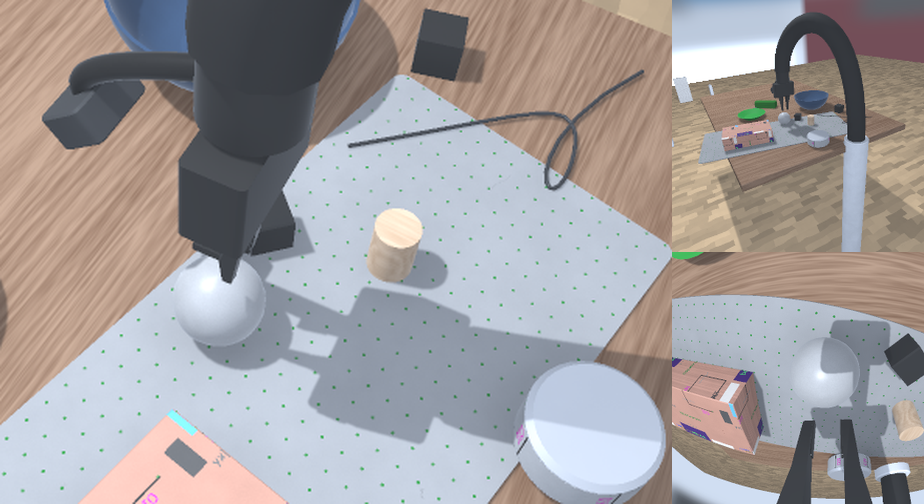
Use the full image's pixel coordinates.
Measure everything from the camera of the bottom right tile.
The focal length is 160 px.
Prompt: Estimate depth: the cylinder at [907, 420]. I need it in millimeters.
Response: 141 millimeters.

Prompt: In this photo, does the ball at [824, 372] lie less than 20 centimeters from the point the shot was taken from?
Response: Yes

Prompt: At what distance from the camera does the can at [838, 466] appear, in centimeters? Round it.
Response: It's about 24 centimeters away.

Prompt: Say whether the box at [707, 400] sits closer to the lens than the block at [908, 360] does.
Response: No

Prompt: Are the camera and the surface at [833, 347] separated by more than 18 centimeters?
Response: No

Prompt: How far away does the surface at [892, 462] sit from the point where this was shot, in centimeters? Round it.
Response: Roughly 28 centimeters.

